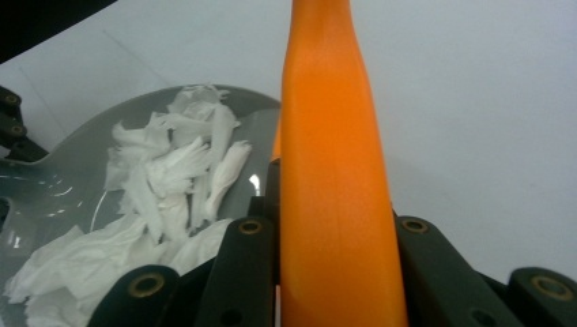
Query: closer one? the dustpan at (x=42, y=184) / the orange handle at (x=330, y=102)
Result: orange handle
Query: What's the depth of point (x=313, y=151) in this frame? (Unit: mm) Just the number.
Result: 77
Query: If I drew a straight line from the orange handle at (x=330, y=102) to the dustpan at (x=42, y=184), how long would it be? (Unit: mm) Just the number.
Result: 213
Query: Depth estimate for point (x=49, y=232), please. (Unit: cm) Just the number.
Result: 19.4
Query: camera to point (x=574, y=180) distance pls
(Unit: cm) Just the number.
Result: 16.2
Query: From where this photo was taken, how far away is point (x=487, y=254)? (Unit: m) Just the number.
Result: 0.149
